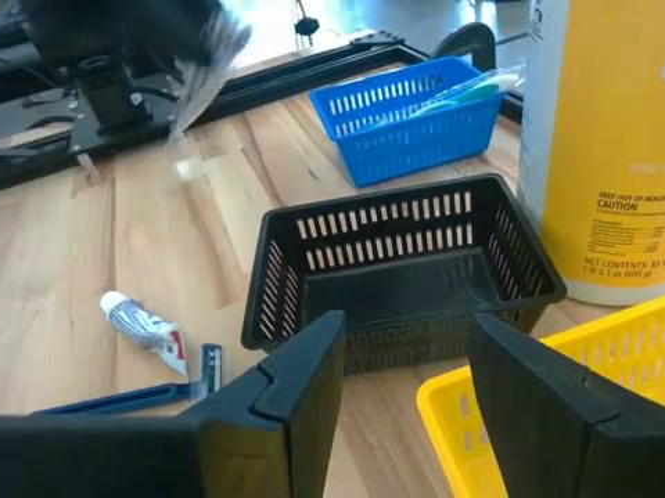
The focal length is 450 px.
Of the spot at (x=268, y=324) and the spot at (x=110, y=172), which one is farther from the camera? My answer is the spot at (x=110, y=172).
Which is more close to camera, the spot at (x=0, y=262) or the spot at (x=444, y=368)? The nearer one is the spot at (x=444, y=368).
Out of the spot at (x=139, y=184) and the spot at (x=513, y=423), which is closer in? The spot at (x=513, y=423) is nearer.
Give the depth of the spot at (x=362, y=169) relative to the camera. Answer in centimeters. The camera is 38.4cm from the spot at (x=362, y=169).
